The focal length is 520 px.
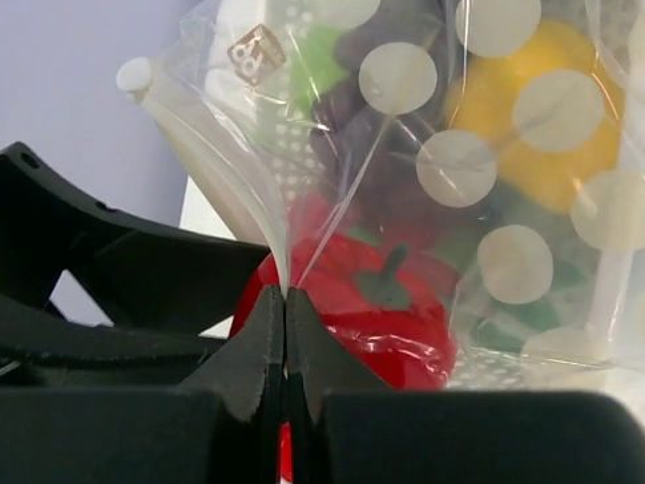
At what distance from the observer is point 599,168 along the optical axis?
0.725 feet

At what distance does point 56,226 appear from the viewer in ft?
0.61

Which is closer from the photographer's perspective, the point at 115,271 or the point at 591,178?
the point at 115,271

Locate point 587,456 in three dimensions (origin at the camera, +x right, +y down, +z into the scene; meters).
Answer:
(0.016, 0.013, 0.033)

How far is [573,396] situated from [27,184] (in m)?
0.19

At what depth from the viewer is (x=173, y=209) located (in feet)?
2.13

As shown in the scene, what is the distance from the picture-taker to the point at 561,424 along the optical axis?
0.03 metres

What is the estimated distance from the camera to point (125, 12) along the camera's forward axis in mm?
532

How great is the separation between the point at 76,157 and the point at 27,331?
48.9 cm

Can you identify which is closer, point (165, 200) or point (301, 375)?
point (301, 375)

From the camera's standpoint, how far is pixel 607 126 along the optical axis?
21.9cm

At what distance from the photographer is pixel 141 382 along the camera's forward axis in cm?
13.0

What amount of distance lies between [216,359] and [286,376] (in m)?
0.01

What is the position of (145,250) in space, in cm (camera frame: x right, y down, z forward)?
(-6.8, 0.3, 19.7)

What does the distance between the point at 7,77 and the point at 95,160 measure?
0.12 meters

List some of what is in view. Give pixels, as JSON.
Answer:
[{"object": "zip-top bag", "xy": [499, 107]}]

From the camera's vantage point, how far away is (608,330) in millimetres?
230

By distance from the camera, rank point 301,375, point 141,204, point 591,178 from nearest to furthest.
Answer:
point 301,375 → point 591,178 → point 141,204
